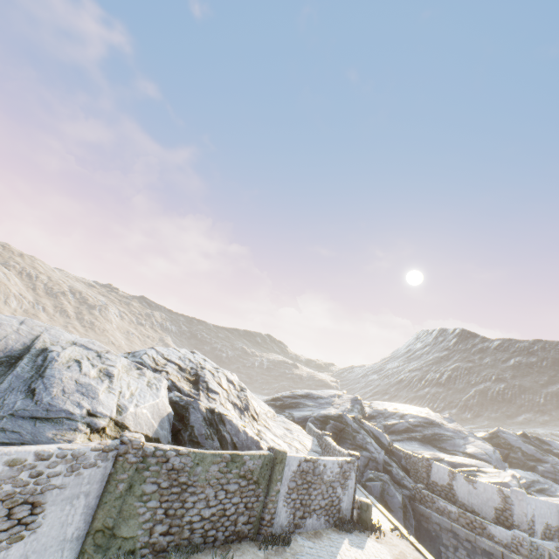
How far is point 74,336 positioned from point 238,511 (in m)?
11.4

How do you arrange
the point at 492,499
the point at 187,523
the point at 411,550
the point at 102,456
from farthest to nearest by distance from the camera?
the point at 492,499 > the point at 411,550 > the point at 187,523 > the point at 102,456

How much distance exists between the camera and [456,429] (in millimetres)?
34062

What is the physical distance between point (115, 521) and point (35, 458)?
3177 mm

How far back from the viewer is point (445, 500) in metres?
20.5

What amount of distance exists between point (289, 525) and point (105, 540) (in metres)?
7.56

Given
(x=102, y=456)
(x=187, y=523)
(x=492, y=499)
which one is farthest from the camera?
(x=492, y=499)

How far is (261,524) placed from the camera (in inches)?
441

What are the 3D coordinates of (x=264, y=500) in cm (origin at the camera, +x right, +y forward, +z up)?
(-63, 1152, -913)

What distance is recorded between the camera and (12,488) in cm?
669

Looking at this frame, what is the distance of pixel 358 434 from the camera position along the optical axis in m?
24.6

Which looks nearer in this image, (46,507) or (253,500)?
(46,507)

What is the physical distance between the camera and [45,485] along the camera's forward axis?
719 cm

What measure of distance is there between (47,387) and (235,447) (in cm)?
817

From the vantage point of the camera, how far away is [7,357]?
10.6 m

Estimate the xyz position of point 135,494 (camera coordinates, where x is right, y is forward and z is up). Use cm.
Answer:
(-446, 867, -668)

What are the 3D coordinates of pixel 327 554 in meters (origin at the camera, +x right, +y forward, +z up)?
(1.97, 11.34, -11.14)

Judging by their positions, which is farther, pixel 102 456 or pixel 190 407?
pixel 190 407

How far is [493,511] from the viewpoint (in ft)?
59.4

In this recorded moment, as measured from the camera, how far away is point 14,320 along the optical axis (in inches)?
497

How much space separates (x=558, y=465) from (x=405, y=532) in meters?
30.0

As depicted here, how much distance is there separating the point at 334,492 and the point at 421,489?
11.9 m

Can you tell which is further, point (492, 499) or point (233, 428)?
point (492, 499)
